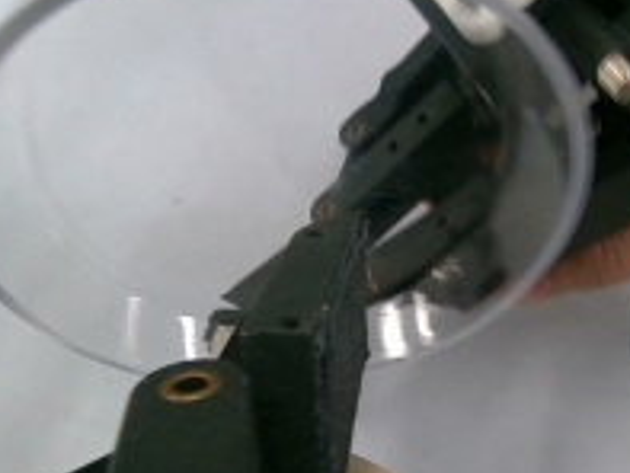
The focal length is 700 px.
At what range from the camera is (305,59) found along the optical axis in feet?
1.02

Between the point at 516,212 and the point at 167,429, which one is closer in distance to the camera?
the point at 167,429

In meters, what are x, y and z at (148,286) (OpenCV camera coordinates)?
(-0.055, 0.017, 0.247)

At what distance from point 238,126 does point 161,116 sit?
2.9 cm

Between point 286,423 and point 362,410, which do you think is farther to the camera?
point 362,410

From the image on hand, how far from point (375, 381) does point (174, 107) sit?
0.444 ft

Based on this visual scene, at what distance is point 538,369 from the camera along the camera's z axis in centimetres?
24.6

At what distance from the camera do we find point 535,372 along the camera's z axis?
246 millimetres

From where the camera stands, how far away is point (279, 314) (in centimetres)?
7.8

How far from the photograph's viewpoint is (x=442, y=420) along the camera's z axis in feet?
0.76

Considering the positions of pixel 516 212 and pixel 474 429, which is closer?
pixel 516 212

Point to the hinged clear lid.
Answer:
(155,164)

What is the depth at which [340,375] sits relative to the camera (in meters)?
0.09

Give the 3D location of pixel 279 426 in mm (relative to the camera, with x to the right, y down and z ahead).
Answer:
(-4, 21, 76)

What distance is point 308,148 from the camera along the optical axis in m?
0.29

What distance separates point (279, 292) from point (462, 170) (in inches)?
4.10

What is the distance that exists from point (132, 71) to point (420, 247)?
0.590 ft

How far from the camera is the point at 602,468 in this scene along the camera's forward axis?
0.23m
